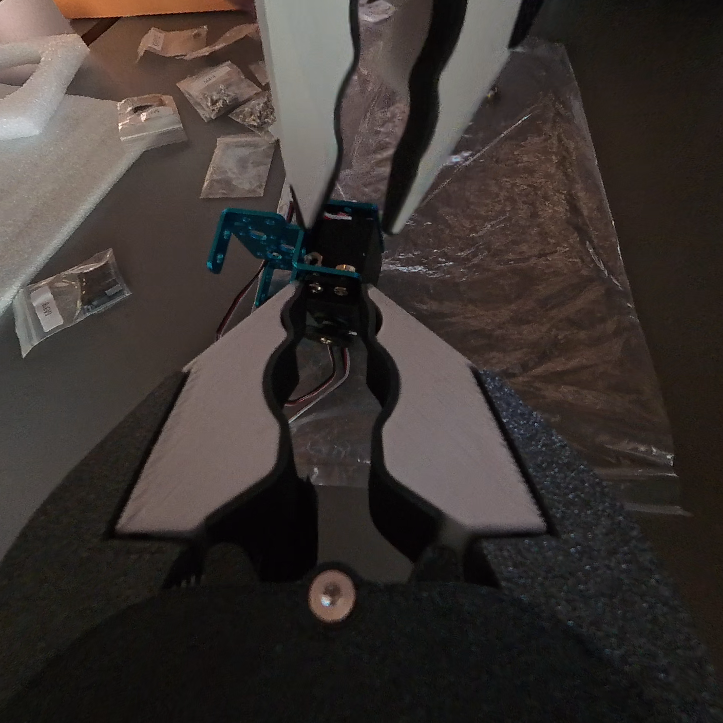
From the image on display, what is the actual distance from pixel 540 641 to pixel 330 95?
12.1 cm

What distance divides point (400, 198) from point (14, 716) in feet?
0.459

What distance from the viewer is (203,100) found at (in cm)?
27.6

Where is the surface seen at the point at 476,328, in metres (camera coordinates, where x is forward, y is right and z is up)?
(0.191, 0.052, 0.016)

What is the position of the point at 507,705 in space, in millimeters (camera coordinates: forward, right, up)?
(47, 15, -35)

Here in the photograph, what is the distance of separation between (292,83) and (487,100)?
20.4 cm

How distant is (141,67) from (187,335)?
0.874 feet

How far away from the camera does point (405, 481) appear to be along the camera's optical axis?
0.073 metres

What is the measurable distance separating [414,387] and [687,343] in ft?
0.504

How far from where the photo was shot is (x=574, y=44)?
0.271 m

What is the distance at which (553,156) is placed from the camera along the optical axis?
231 millimetres

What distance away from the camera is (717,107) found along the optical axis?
0.774 ft

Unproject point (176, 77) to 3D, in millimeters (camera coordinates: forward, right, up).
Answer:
(298, -145, 224)

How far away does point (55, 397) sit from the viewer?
0.192 m

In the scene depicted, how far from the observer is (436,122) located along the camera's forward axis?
0.122 metres

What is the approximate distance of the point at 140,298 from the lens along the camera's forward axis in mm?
213

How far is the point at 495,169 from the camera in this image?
230 mm
